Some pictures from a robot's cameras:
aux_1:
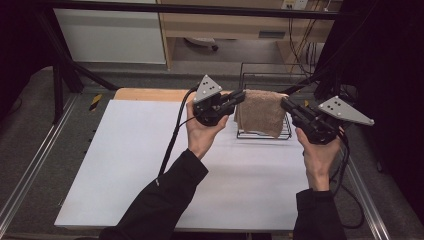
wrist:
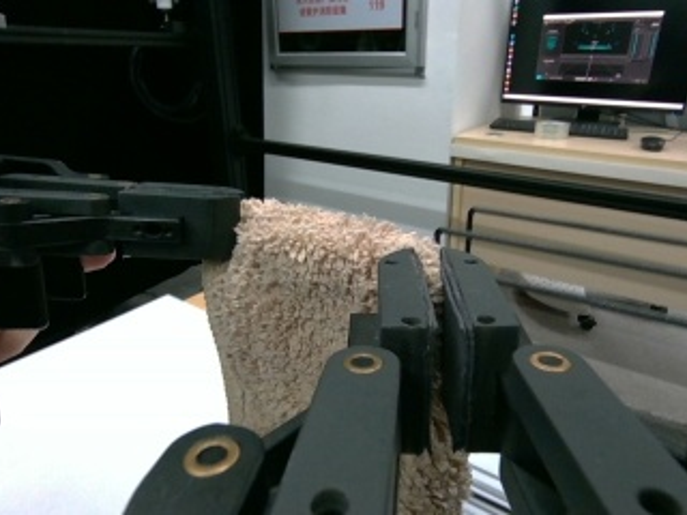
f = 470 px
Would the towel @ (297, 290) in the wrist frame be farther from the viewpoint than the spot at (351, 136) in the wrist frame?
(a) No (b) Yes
a

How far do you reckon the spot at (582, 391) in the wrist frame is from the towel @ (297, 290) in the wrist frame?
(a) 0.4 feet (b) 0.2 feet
a

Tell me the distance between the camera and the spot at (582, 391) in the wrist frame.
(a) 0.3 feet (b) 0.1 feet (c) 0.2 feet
c

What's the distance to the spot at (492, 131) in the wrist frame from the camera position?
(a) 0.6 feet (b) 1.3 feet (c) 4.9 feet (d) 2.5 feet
c

